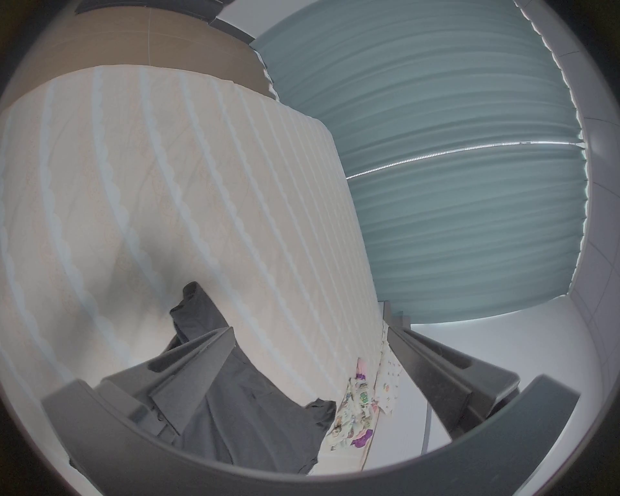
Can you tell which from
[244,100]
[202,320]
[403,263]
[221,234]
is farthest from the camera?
[403,263]

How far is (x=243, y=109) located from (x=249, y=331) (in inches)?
18.18

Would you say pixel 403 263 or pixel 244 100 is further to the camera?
pixel 403 263

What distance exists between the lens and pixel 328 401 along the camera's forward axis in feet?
1.269

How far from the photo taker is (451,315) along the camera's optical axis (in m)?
1.431

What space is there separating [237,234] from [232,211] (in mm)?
39

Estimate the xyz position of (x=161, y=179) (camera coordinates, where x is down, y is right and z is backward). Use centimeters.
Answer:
(-8.8, -18.8, -16.2)

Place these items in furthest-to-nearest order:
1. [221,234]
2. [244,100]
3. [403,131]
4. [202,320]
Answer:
[403,131], [244,100], [221,234], [202,320]

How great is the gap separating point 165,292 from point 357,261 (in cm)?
91.8

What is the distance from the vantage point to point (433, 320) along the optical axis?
5.134ft

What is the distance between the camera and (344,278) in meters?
0.693

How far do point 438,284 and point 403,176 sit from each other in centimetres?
106.0

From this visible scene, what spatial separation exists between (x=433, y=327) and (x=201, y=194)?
88.52 inches

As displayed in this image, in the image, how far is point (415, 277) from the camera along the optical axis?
1418 mm

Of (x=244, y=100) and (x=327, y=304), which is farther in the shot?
(x=327, y=304)

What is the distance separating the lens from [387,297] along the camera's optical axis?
1.677m

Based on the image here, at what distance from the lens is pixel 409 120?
35.66 inches

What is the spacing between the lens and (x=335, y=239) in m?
0.679

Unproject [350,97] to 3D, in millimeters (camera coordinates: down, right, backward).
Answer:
(-1162, 323, -999)

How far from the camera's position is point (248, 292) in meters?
0.262

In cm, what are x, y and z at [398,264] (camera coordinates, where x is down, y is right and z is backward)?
(15.0, 82.8, -143.0)

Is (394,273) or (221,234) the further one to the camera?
(394,273)

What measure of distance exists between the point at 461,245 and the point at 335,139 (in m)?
1.368
